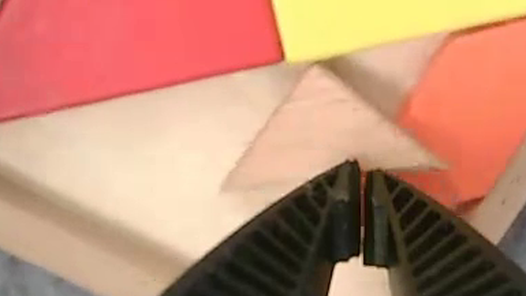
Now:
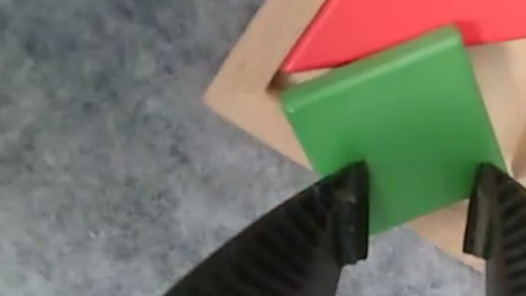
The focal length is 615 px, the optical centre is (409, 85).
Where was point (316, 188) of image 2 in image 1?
on the gripper
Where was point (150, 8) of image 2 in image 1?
out of view
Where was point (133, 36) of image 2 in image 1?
out of view
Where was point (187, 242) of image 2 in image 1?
out of view
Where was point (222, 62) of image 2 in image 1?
out of view
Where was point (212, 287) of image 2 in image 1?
on the gripper
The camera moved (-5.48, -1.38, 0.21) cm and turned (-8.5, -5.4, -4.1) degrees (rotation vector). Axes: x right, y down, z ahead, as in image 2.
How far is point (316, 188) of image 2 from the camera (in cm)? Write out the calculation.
Match in image 1: it moves with the camera, so can't triangulate
Depth by eye ≈ 11.2 cm
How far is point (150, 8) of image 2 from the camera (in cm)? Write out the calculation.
Match in image 1: out of view, so can't triangulate
Depth by eye ≈ 13.0 cm
